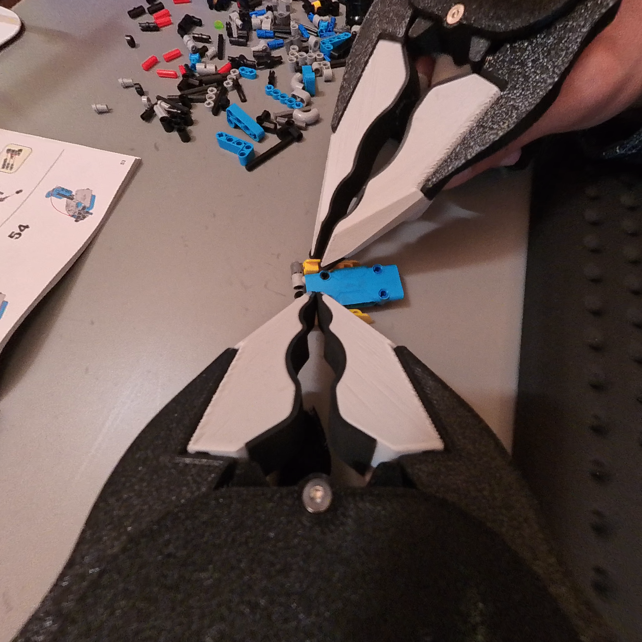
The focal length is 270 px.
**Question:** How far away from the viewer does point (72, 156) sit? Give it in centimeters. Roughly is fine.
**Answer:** 20 centimetres

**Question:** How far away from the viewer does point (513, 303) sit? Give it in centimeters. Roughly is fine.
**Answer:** 18 centimetres

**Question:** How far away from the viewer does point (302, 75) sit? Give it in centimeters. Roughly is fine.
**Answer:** 23 centimetres

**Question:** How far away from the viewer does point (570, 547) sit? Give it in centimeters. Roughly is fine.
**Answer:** 12 centimetres

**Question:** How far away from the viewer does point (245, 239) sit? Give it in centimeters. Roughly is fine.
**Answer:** 18 centimetres

